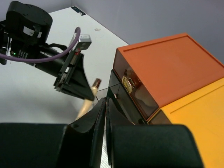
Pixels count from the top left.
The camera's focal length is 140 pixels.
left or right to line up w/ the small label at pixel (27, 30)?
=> Left.
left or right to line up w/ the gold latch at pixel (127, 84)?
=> Right.
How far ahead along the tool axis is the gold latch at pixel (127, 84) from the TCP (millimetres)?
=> 115 mm.
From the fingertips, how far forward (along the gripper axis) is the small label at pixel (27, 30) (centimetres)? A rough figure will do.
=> 15 cm.
